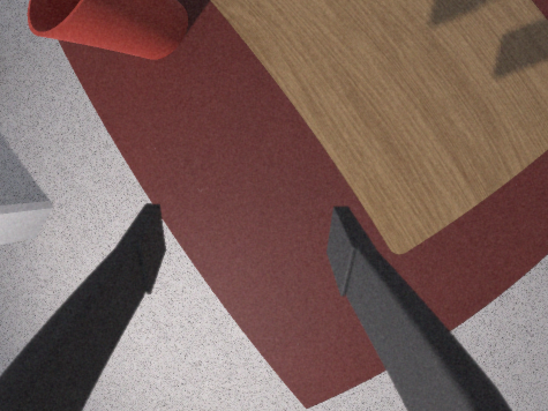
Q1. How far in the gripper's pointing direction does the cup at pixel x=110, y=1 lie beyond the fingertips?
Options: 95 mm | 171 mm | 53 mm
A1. 95 mm

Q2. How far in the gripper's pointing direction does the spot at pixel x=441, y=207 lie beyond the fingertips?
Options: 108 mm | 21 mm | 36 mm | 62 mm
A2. 62 mm

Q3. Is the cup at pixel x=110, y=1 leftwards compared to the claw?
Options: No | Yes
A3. Yes

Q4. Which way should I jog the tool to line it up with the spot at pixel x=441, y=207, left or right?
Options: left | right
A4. right

